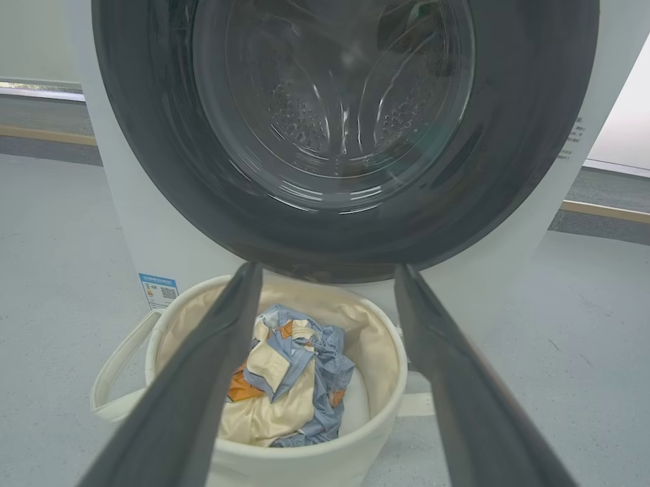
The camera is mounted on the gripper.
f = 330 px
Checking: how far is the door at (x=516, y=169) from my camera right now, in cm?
33
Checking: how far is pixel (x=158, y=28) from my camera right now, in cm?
34
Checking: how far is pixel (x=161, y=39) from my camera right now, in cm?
35
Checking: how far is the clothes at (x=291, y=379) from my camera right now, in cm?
38
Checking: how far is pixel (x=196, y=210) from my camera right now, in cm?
43
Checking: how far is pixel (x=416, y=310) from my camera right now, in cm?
8
